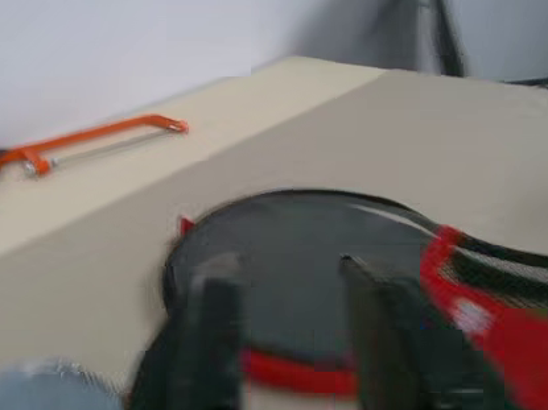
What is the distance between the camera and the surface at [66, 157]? 58.8 cm
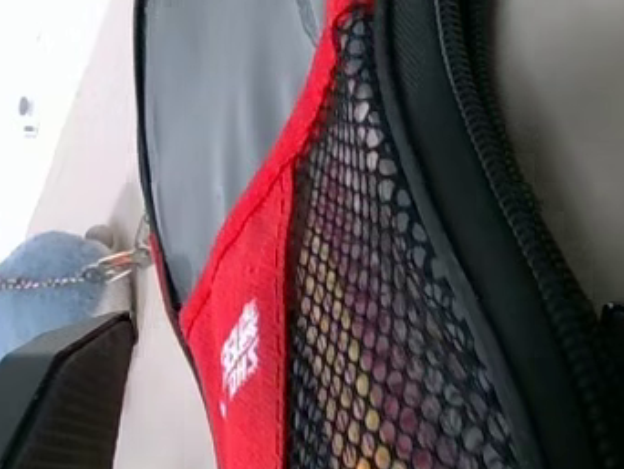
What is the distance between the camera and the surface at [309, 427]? 11.3 cm
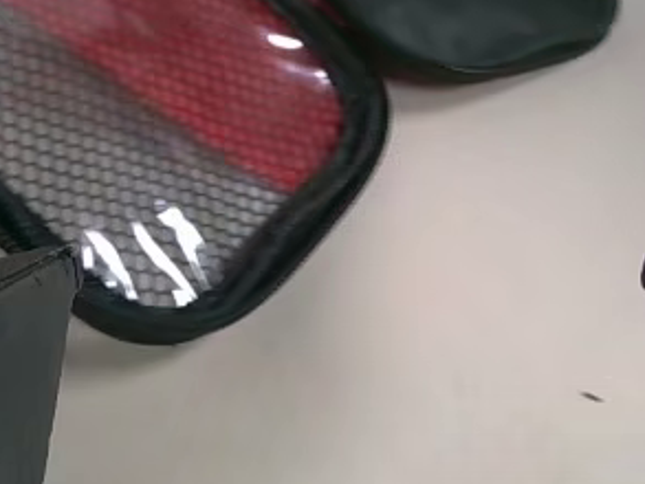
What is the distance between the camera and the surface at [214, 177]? 18.4 cm
